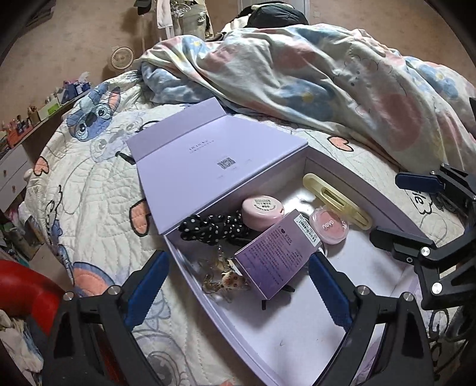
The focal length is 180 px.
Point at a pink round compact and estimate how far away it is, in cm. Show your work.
Pixel: (261, 212)
Opposite edges: (242, 216), (284, 209)
Size in the image = sqrt((284 - 242)**2 + (216 - 209)**2) = 43 px
Physical size ~ 4.8 cm
Depth = focal length * physical size / size in the image = 180 * 4.8 / 43 = 20.1 cm
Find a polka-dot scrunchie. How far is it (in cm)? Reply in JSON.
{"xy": [214, 227], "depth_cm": 16.9}
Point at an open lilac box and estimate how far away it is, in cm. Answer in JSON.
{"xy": [297, 335], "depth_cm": 14.1}
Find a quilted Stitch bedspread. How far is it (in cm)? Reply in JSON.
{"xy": [98, 190], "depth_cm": 27.4}
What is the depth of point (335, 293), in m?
0.07
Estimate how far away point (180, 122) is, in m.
0.35
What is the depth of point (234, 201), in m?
0.21
